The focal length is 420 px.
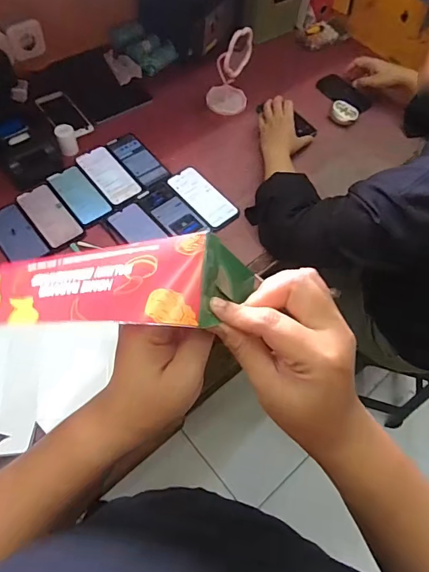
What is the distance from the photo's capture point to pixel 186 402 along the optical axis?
27.8 cm

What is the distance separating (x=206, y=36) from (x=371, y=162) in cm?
52.8

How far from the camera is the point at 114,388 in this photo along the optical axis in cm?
28.6

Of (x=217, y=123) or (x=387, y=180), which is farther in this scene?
(x=217, y=123)

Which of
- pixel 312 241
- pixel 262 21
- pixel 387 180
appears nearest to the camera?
pixel 387 180

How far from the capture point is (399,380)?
1511 millimetres

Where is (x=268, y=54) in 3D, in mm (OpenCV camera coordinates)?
(152, -648, 1157)

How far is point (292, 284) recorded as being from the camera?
252 millimetres

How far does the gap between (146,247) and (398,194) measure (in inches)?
20.95

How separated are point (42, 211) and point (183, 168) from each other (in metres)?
0.315

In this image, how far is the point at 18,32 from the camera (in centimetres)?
91.8

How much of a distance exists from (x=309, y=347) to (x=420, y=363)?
0.886 meters

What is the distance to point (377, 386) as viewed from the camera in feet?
5.017

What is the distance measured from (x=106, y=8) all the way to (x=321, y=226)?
78.1 centimetres

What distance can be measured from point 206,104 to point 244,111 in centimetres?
9.8

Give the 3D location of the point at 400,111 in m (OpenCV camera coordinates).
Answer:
(0.478, -0.448, 1.065)

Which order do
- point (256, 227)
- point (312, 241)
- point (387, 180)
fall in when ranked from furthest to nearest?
point (256, 227) → point (312, 241) → point (387, 180)

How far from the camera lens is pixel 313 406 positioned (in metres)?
0.256

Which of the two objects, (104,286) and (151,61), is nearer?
(104,286)

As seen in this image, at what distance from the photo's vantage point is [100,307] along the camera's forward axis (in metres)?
0.256

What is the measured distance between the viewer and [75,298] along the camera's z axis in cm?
26.5

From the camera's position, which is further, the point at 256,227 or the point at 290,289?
the point at 256,227

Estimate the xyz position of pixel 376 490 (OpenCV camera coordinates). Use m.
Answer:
(0.113, 0.142, 0.292)
